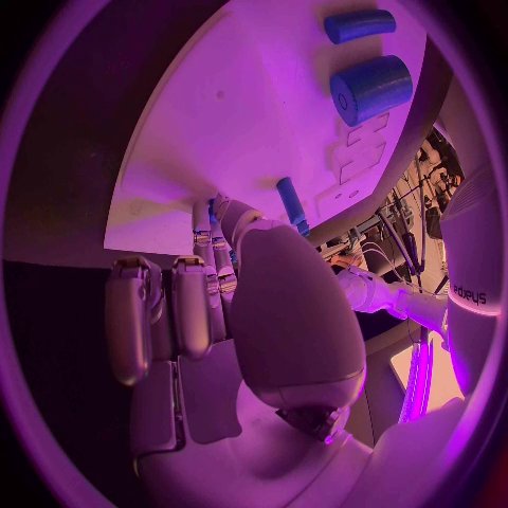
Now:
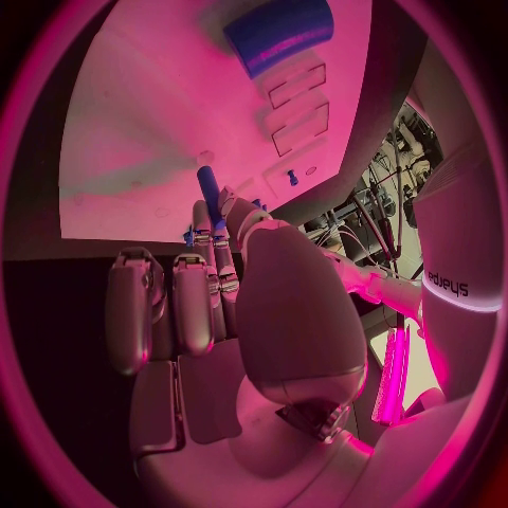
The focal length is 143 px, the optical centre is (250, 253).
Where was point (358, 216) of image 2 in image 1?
[379, 230]
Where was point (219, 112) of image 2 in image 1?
[303, 143]
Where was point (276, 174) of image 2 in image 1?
[327, 197]
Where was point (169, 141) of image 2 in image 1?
[253, 162]
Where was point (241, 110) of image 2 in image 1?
[319, 143]
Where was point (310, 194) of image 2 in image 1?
[345, 213]
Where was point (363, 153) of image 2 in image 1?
[394, 175]
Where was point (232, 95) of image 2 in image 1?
[317, 130]
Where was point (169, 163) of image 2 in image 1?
[245, 183]
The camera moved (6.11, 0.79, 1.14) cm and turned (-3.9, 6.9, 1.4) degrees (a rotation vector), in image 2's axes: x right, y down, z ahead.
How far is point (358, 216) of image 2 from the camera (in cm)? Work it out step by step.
In image 1: (379, 230)
Lens distortion: too large to triangulate
Estimated depth ≈ 122.3 cm
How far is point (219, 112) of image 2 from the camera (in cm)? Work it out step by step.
In image 1: (303, 143)
Lens distortion: too large to triangulate
Estimated depth ≈ 10.2 cm
